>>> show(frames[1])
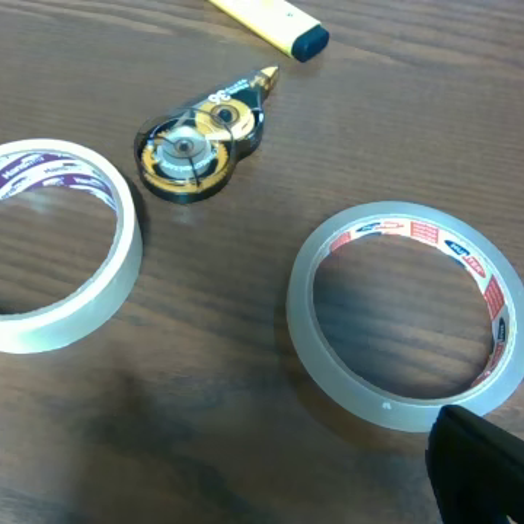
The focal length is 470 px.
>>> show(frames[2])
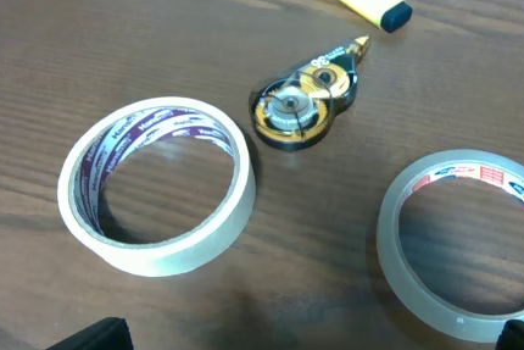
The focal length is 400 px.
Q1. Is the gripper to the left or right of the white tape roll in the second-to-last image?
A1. right

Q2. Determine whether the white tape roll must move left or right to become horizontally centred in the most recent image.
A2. right

